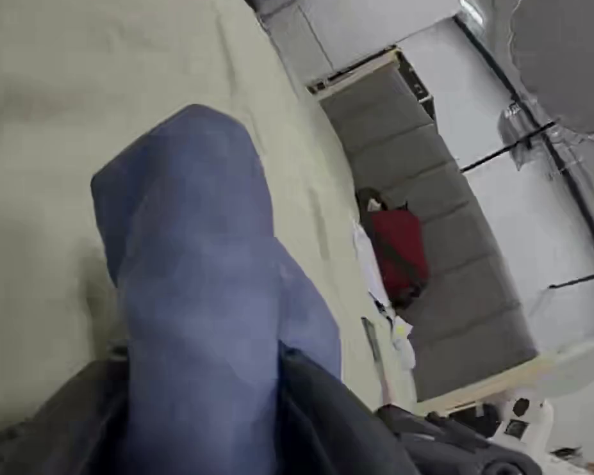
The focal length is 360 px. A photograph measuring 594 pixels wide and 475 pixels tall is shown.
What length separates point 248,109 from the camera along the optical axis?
441 millimetres

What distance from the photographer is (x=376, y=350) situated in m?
0.621

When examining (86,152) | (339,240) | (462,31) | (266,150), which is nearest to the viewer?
(86,152)

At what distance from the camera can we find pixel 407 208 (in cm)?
106.7

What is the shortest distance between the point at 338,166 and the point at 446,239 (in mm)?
388

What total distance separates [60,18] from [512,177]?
7.441 m

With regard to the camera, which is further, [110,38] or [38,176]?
[110,38]

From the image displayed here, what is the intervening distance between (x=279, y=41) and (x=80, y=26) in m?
3.230

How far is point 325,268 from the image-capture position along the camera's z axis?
1.667 feet

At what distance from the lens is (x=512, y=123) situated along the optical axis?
595.8cm

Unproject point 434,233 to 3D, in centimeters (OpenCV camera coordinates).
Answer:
(40.8, 0.0, 105.1)

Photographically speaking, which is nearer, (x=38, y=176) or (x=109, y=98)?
(x=38, y=176)

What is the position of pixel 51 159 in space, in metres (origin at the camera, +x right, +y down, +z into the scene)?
(-0.104, -0.031, 0.128)

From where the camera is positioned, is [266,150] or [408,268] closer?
[266,150]

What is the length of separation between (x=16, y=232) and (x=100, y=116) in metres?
0.091

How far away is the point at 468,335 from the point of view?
93.9 cm

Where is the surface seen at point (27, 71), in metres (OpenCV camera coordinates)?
(-0.122, -0.075, 0.123)

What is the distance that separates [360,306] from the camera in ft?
2.110

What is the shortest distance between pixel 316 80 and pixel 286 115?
2390 mm

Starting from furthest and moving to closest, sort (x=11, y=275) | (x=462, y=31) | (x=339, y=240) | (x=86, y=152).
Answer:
(x=462, y=31) → (x=339, y=240) → (x=86, y=152) → (x=11, y=275)

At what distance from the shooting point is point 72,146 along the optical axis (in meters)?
0.143

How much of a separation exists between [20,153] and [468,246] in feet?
3.541

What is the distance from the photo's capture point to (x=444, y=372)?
36.89 inches
